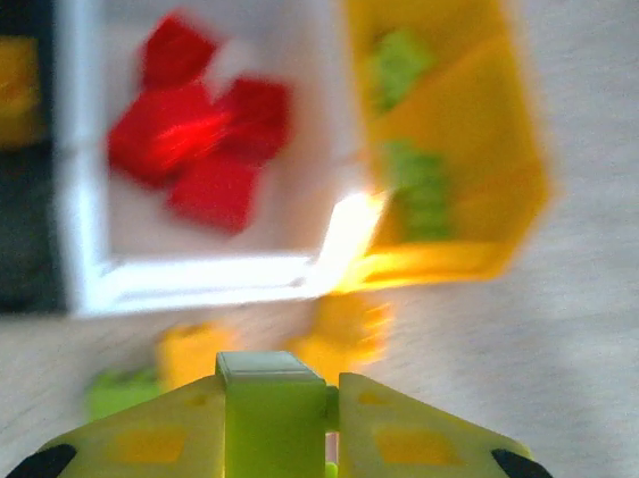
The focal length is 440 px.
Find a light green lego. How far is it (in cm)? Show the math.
Position in the image: (114, 392)
Edges: (86, 401), (155, 375)
Size in pixels = √((155 − 86)² + (401 − 375)²) = 74 px
Physical size ≈ 3.0 cm
Distance from the camera = focal length × physical size ÷ size in pixels = 440 × 3.0 ÷ 74 = 17.8 cm
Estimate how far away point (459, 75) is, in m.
0.288
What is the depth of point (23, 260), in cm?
21.2
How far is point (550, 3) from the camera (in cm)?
40.5
